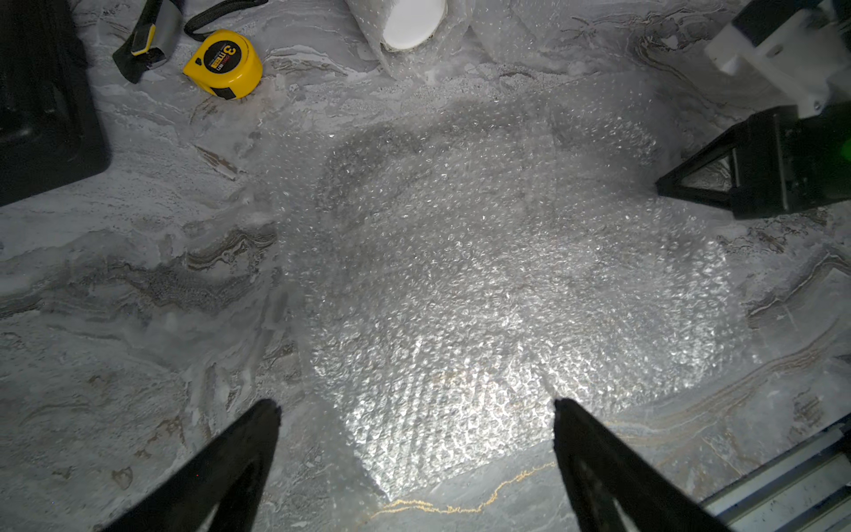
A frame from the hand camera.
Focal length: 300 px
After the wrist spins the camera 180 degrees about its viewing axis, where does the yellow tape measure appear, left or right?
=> Right.
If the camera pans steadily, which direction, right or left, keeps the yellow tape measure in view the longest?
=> Left.
